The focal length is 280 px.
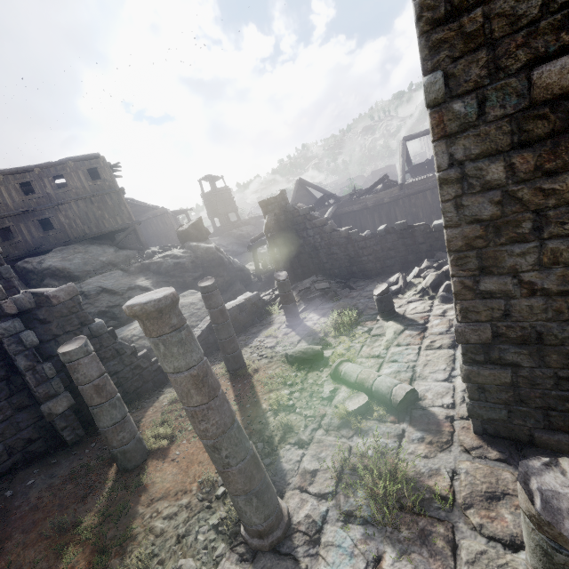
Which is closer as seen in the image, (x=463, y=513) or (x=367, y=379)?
(x=463, y=513)

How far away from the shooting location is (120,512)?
505cm

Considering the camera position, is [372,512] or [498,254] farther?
[372,512]

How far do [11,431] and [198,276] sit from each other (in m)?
13.7

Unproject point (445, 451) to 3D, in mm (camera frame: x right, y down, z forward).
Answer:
(2661, 2749, 4691)

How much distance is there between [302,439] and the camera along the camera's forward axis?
5.84 metres

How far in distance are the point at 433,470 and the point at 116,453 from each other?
19.6ft

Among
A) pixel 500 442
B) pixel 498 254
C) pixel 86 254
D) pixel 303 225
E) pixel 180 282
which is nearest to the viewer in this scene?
pixel 498 254

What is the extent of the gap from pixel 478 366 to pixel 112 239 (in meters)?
28.1

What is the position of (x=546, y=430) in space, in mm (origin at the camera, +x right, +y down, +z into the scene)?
(3832, 2141, 4164)

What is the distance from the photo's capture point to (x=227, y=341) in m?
8.68

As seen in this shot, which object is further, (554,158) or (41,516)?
(41,516)

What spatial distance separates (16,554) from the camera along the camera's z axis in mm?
4621

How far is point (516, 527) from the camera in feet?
11.5

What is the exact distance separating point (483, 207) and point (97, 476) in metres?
8.36

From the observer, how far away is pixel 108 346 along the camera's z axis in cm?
831

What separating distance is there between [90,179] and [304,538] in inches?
1062

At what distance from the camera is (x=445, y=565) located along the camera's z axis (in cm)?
336

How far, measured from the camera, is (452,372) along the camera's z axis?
6.25 m

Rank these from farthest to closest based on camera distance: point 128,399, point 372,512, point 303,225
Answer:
1. point 303,225
2. point 128,399
3. point 372,512

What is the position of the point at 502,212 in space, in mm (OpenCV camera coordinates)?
(2592, -861, 3379)

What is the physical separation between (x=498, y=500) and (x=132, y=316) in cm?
526

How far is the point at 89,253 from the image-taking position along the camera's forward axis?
21.5m
